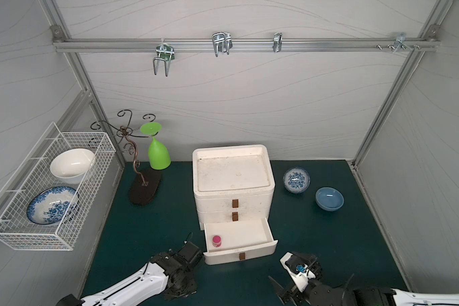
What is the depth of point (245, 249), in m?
0.861
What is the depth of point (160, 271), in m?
0.576
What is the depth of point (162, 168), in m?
0.970
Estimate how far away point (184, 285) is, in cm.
70.2
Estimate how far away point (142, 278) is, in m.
0.537
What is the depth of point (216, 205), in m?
0.847
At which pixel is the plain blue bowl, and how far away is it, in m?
(330, 199), 1.076 m
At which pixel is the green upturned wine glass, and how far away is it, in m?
(158, 158), 0.945 m
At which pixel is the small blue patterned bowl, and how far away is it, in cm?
(297, 180), 113.8 cm
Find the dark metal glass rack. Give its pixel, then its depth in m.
(141, 192), 1.101 m
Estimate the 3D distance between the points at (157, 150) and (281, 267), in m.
0.621
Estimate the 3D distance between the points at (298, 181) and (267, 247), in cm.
40.5
